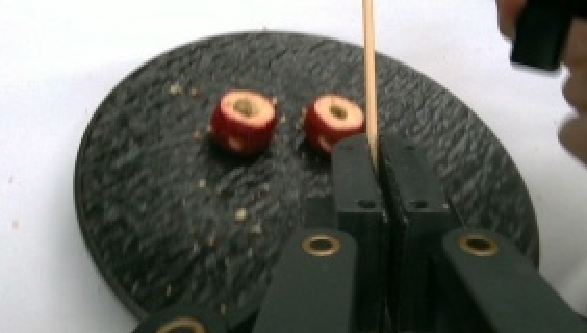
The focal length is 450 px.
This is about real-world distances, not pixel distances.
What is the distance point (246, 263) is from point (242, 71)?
4.65 inches

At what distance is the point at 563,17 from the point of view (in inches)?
6.06

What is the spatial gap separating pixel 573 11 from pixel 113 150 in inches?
7.36

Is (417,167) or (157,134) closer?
(417,167)

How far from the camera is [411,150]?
9.6 centimetres

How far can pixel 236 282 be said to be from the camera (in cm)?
17.1

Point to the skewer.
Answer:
[367,23]

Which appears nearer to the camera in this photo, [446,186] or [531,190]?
[446,186]

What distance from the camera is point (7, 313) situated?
0.537 feet

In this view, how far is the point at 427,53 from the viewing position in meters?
0.342

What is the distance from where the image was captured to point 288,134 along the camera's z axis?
23.6 cm

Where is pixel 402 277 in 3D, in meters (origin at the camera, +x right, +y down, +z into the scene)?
(0.019, 0.019, 0.077)

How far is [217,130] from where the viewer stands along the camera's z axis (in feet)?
0.689

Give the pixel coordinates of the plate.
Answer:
(157,200)

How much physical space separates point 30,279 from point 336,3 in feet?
0.955

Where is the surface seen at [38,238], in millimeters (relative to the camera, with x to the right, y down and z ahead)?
(-99, 28, 184)

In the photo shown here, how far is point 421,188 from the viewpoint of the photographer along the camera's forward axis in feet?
0.266

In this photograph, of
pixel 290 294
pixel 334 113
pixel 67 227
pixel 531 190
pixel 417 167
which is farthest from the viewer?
pixel 531 190

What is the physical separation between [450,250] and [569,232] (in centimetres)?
21.4
